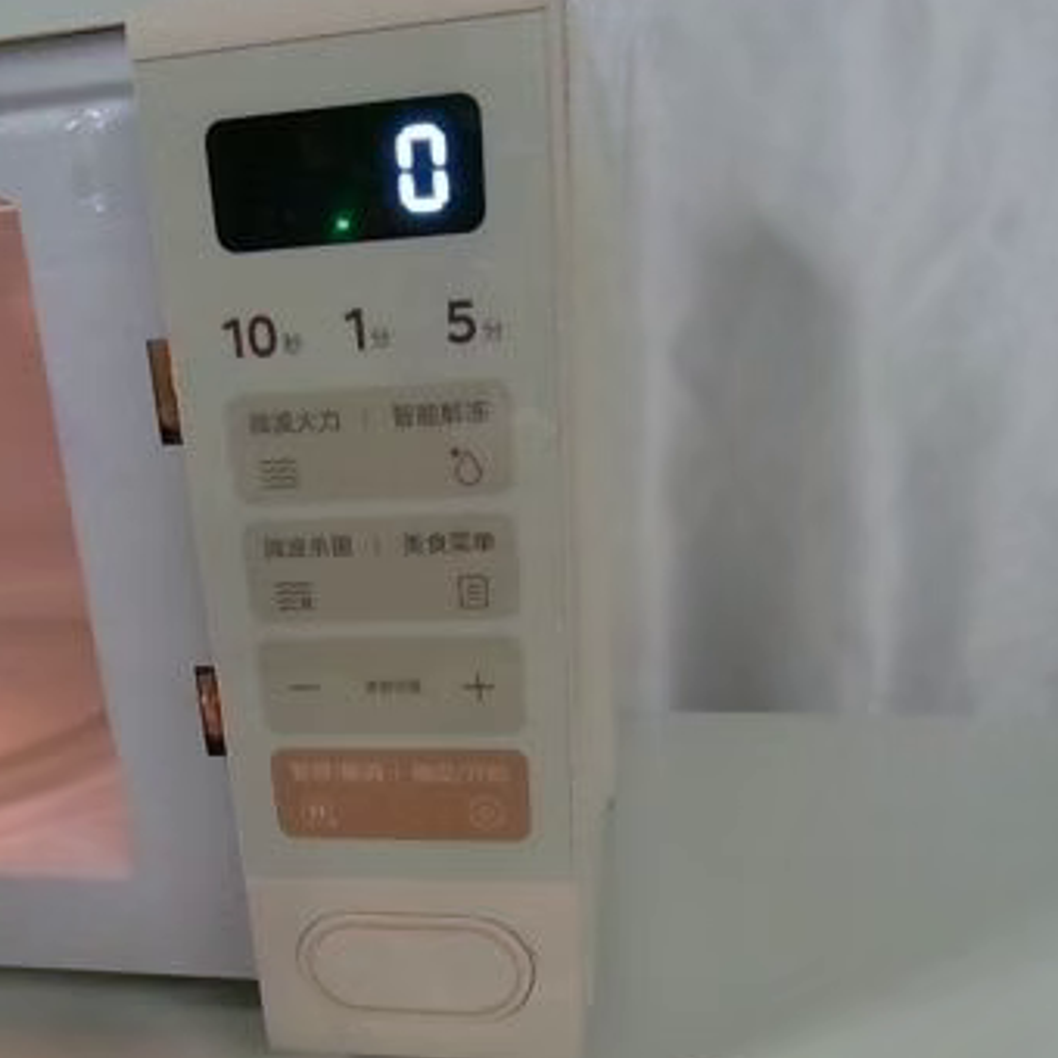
### Longest visible extent of the plain cream button, in inches? Number only.
2.3

### How far do you reckon the black display located at (343, 172) is from the control panel located at (371, 555), in inches? Number only.
2.9

### Length of the straight line joining the plain cream button located at (424, 969) and the orange rectangular key located at (402, 795), in inches? Number only.
1.9

### Sanity check: how long is the orange rectangular key really, in inches? Number only.
2.3

